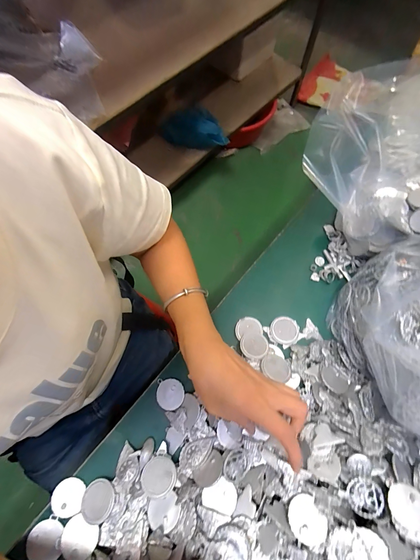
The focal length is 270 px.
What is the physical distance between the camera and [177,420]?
13.31 inches

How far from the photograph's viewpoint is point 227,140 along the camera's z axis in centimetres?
109.9

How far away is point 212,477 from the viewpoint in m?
0.30

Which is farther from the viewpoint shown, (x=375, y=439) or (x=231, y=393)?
(x=375, y=439)

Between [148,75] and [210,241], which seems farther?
[210,241]

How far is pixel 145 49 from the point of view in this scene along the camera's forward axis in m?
0.89

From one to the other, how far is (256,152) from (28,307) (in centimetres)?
143.8

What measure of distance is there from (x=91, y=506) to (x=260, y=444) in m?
0.20

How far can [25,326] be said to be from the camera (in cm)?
20.8

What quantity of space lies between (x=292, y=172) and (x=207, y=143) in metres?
0.53

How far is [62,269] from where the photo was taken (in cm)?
21.9

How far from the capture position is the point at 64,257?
0.713 ft

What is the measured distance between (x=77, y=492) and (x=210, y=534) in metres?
0.16

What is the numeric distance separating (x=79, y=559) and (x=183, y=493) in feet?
0.42

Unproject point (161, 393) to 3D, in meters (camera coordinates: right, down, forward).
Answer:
(-0.064, 0.151, 0.353)

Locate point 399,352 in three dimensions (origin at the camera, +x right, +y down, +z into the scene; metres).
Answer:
(0.202, 0.077, 0.284)

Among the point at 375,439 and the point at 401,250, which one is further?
the point at 401,250

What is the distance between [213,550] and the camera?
258 millimetres

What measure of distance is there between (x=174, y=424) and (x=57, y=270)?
0.790 ft

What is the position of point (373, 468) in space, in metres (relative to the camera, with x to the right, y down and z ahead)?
(0.176, 0.202, 0.285)

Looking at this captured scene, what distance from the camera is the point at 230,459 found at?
0.29m

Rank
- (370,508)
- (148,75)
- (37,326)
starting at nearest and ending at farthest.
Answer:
(37,326), (370,508), (148,75)

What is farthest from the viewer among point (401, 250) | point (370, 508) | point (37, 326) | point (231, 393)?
point (401, 250)
